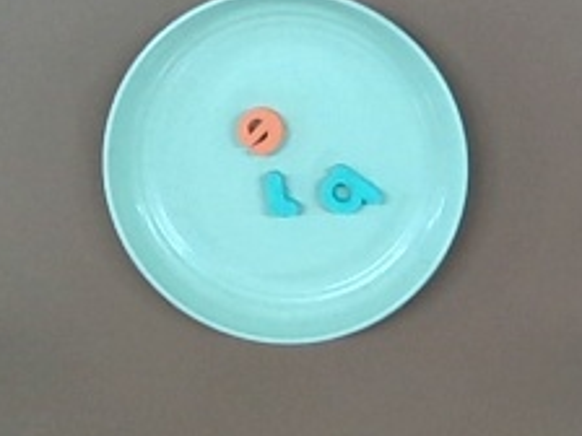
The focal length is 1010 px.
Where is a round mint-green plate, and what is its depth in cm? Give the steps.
Location: (214, 234)
Opposite edges: (105, 164), (466, 164)
Span in pixels = 466 - 105 = 361 px
Real span ≈ 19.7 cm
Distance from the camera = focal length * real span / span in pixels = 1010 * 19.7 / 361 = 55.1 cm
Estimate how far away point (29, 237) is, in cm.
58.1
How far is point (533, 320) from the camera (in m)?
0.581
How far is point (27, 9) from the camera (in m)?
0.559
